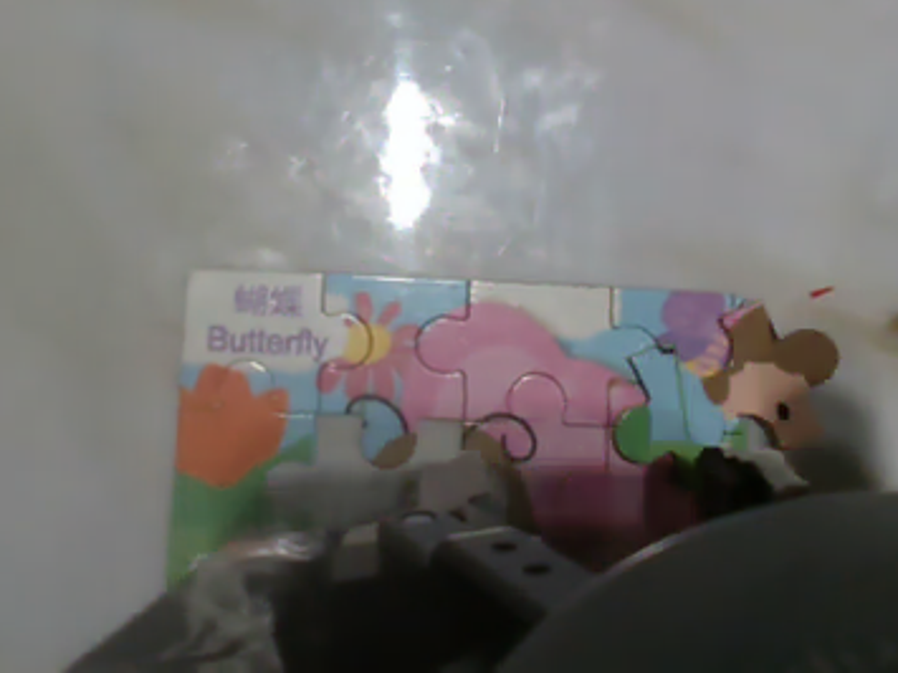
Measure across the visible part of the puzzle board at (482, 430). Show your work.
Actual size ≈ 12.7 cm
Opposite edges: (178, 424), (745, 437)
Size in pixels = √((745 − 178)² + (437 − 424)²) = 567 px
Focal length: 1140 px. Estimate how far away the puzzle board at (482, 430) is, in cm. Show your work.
Depth = focal length × actual size ÷ size in pixels = 1140 × 12.7 ÷ 567 = 25.5 cm
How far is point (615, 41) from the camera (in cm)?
26.7
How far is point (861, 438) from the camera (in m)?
0.26
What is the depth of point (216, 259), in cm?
25.9
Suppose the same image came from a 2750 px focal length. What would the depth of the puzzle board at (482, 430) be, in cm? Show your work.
Depth = focal length × actual size ÷ size in pixels = 2750 × 12.7 ÷ 567 = 61.6 cm
